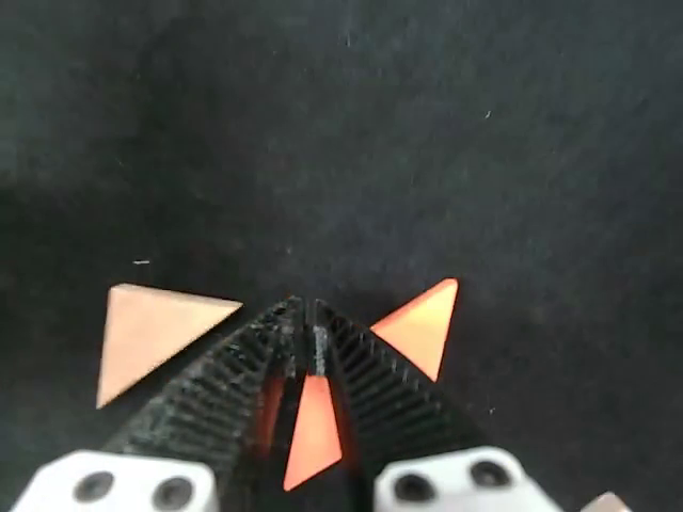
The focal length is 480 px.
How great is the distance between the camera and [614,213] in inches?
5.57

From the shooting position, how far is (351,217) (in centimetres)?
14.1

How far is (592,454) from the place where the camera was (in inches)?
5.78

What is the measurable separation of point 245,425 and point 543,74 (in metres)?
0.122

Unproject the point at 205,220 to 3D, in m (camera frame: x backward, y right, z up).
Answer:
(-0.141, -0.038, 0.008)

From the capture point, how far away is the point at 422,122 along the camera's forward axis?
14.0 cm

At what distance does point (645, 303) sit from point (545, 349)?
32 millimetres

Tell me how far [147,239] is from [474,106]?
10.2 centimetres

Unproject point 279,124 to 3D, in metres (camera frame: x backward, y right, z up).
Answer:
(-0.139, -0.016, 0.036)

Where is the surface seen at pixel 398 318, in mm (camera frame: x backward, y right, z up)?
(-138, 18, -20)

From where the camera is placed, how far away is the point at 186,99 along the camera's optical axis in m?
0.139

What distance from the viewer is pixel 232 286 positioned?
14.3 centimetres

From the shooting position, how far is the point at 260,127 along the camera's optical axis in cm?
13.9

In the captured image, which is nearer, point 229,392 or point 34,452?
point 229,392

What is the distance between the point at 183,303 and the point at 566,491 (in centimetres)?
12.8

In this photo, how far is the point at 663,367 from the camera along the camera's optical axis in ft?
0.475

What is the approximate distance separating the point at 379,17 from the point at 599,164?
0.249 ft

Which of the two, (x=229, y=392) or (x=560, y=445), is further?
(x=560, y=445)

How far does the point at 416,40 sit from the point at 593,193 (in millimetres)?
68

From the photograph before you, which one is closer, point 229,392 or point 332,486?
point 229,392

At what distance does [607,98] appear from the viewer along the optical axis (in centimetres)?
13.9
